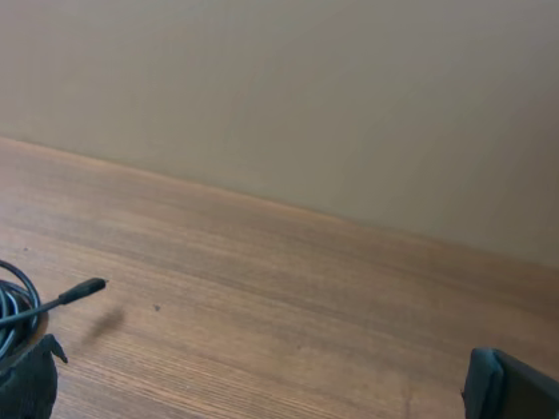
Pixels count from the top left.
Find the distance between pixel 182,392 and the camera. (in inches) About 12.2 in.
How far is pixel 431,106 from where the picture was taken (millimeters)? About 557 mm.
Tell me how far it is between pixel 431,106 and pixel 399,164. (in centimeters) About 8.6 cm.
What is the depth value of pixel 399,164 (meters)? About 0.594 m.
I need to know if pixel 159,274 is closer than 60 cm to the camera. Yep.
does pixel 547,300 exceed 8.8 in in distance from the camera Yep.
